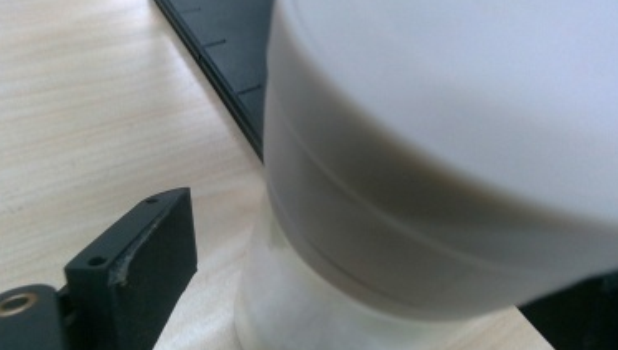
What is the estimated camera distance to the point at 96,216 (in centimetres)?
16.8

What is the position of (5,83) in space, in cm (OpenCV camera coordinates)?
(-17.6, -5.3, 20.5)

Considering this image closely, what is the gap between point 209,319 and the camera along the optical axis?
15.0cm

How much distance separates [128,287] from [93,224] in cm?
12.4

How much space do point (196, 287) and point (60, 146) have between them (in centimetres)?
10.8

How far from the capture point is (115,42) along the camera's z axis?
0.241 metres

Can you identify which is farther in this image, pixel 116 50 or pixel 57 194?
pixel 116 50

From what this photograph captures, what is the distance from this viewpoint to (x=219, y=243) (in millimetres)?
171

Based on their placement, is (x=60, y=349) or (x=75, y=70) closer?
(x=60, y=349)

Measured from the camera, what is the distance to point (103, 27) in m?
0.248

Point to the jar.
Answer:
[449,150]

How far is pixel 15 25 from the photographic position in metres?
0.235

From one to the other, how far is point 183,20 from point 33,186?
148 mm

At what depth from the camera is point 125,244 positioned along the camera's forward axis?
0.211 feet

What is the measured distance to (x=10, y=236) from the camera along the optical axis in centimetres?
15.6

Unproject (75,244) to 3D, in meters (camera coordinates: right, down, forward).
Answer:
(-0.105, 0.031, 0.158)

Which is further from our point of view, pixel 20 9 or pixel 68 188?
pixel 20 9
